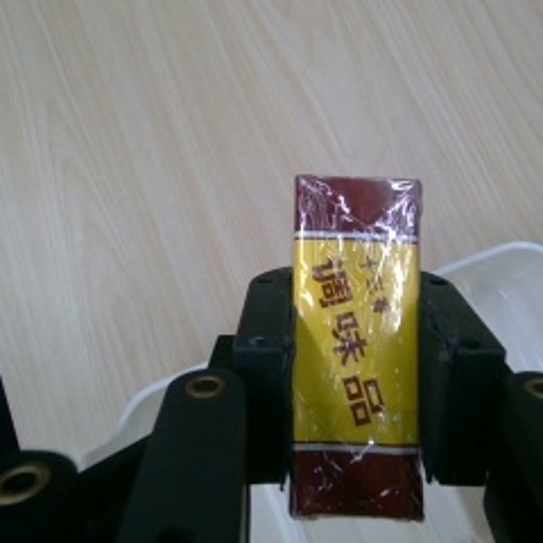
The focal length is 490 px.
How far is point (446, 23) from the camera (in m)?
0.338
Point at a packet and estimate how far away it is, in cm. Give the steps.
Position in the image: (356, 478)
Edge pixels: (356, 514), (359, 179)
Span in pixels = √((359 - 356)² + (514 - 179)²) = 335 px
True span ≈ 5.9 cm
Distance = focal length × true span / span in pixels = 490 × 5.9 / 335 = 8.6 cm
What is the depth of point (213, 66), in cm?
32.2
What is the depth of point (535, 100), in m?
0.325
